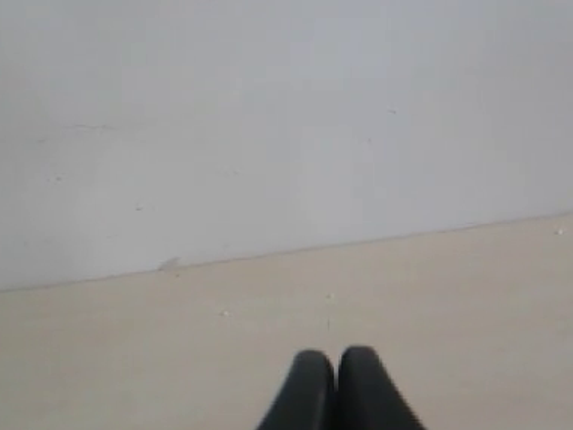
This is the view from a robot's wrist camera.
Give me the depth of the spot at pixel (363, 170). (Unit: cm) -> 67.7 cm.
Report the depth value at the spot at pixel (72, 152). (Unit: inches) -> 27.7 in.
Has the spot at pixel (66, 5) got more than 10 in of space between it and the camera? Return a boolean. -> True
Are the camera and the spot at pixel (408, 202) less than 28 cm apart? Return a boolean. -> False
